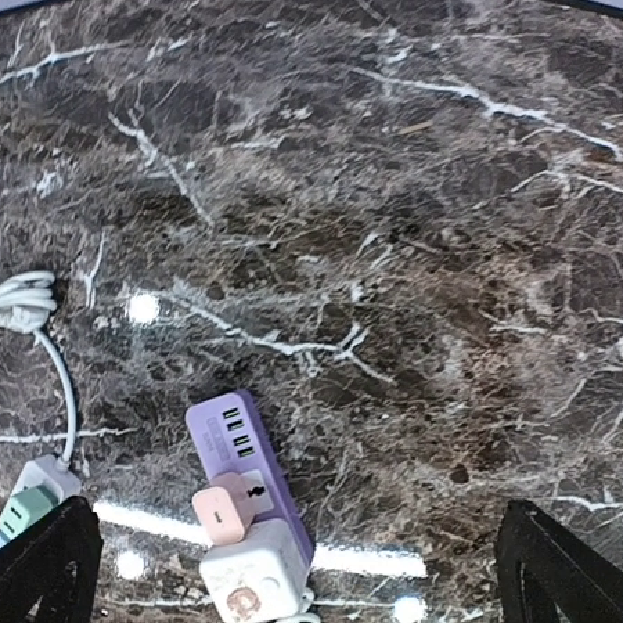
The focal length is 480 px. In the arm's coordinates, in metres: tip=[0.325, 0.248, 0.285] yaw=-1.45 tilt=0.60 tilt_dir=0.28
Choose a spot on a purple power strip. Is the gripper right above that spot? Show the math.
Purple power strip: pixel (226, 429)
Where the gripper would land: (340, 407)
Offset right in the image ~ -0.083 m
Offset up in the image ~ -0.015 m
Image right, in the arm's axes = (cos(yaw), sin(yaw)) = (cos(-1.45), sin(-1.45)) = (0.121, -0.993)
Image up, in the arm's axes = (-sin(yaw), cos(yaw)) = (0.993, 0.121)
Move = offset right * image right + offset up * image up = -0.083 * (0.121, -0.993) + (-0.015) * (0.993, 0.121) = (-0.025, 0.081) m
Target = tip + move = (0.325, 0.248) + (-0.025, 0.081) = (0.300, 0.329) m
Distance to move = sqrt((-0.025)**2 + 0.081**2) = 0.085 m
Lined up (within 0.02 m)? 0.085 >= 0.02, so no
